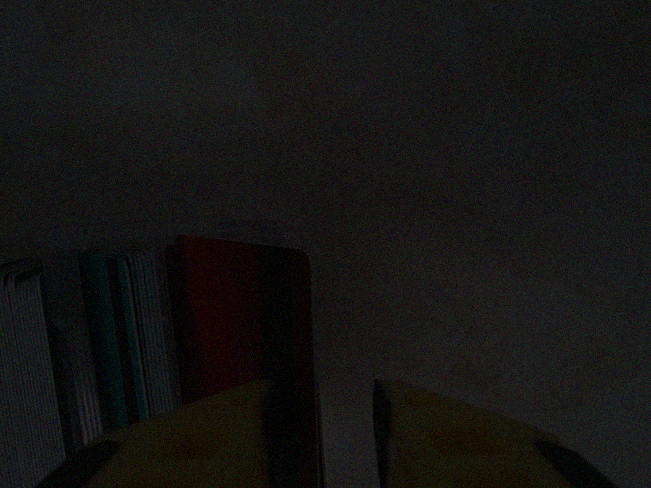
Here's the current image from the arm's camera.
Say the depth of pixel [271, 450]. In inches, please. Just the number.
3.2
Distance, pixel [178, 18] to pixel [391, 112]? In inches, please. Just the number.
3.5
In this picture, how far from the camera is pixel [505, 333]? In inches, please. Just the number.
6.6
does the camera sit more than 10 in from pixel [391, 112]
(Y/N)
N
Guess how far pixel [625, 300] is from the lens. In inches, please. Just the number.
6.6
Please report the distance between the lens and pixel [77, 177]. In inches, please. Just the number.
6.2
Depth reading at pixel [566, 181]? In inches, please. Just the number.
6.4
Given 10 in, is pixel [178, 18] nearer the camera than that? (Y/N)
Y
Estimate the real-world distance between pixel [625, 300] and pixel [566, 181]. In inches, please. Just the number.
2.3
